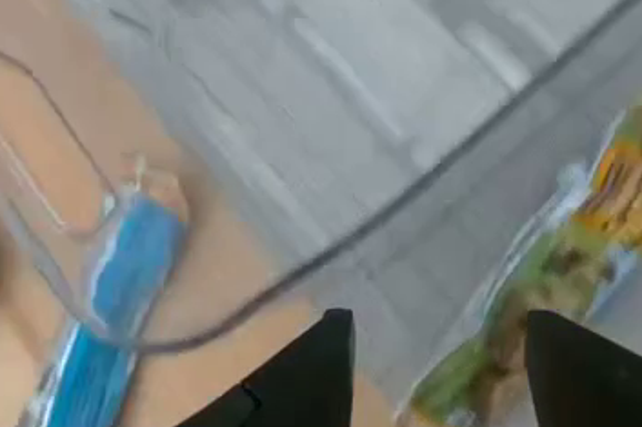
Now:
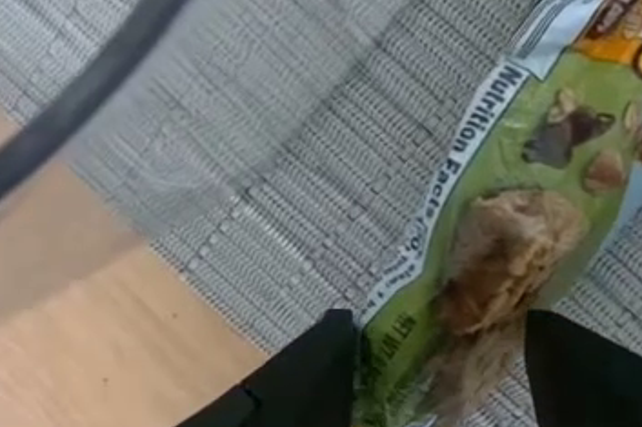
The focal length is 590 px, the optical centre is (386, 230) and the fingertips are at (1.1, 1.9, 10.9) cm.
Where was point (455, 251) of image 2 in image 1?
[504, 318]
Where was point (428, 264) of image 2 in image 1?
[484, 325]
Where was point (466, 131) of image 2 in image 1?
[512, 253]
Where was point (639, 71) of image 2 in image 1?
[607, 232]
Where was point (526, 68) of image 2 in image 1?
[546, 223]
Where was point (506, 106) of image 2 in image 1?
[535, 242]
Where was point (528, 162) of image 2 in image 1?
[545, 272]
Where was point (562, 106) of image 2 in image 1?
[565, 245]
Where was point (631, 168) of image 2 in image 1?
[600, 282]
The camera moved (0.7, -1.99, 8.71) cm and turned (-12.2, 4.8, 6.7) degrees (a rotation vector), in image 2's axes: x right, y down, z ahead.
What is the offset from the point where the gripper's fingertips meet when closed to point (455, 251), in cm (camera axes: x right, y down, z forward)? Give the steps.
Same point in image 1: (504, 318)
Lens distortion: small
With the camera's turn undone = (504, 318) rotated by (12.2, -4.8, -6.7) degrees = (455, 180)
Shift in y = 180 − 251 = -71 px
Pixels from centre = 180 − 230 = -50 px
Depth = (focal length × move down − pixels from centre × move ahead) / shift = (590 × (-1.99) − (-50) × 8.71) / (-71) = (-1174.1 − (-435.5)) / (-71) = -738.6 / (-71) = 10.4 cm
Right of the camera = (x − centre x) × depth / focal length = (455 − 386) × 10.4 / 590 = 1.2 cm
Down from the camera = (y − centre y) × depth / focal length = (251 − 230) × 10.4 / 590 = 0.4 cm
From the fingertips = (right, down, depth) − fingertips = (1.2, 0.4, 10.4) − (1.1, 1.9, 10.9) = (0.1, -1.5, -0.5) cm
Would closing now pinch that exact spot? maybe
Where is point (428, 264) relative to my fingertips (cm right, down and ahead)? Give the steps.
Same point in image 1: (484, 325)
Lens distortion: small
With the camera's turn undone = (484, 325) rotated by (12.2, -4.8, -6.7) degrees = (436, 189)
Shift in y = 189 − 264 = -75 px
Pixels from centre = 189 − 230 = -41 px
Depth = (focal length × move down − pixels from centre × move ahead) / shift = (590 × (-1.99) − (-41) × 8.71) / (-75) = (-1174.1 − (-357.11)) / (-75) = -816.99 / (-75) = 10.9 cm
Right of the camera = (x − centre x) × depth / focal length = (428 − 386) × 10.9 / 590 = 0.8 cm
Down from the camera = (y − centre y) × depth / focal length = (264 − 230) × 10.9 / 590 = 0.6 cm
From the fingertips = (right, down, depth) − fingertips = (0.8, 0.6, 10.9) − (1.1, 1.9, 10.9) = (-0.3, -1.3, 0.0) cm
Would closing now pinch that exact spot? maybe
